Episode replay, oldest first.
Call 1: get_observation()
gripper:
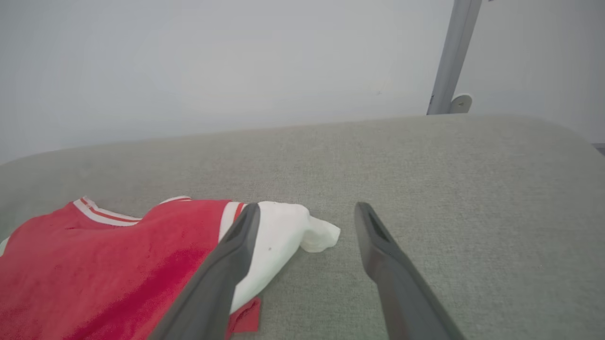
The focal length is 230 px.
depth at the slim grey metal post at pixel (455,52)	44.3 cm
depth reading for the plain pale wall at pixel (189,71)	45.6 cm
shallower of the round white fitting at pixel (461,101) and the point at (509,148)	The point at (509,148)
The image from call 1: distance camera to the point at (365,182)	25.4 cm
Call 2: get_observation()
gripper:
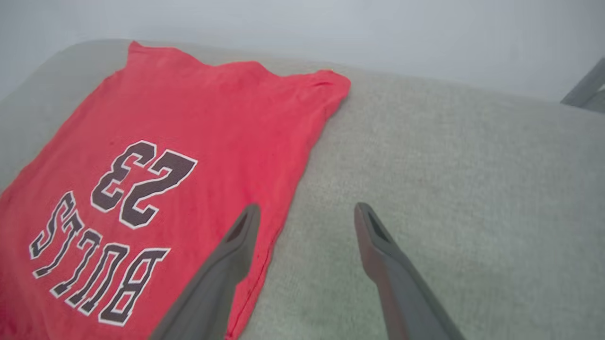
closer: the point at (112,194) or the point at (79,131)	The point at (112,194)
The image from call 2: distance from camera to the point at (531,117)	22.7 cm
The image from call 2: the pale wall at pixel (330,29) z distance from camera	40.7 cm
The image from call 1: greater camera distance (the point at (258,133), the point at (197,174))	The point at (258,133)
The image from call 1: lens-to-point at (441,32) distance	37.7 cm
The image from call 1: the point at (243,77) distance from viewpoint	45.9 cm
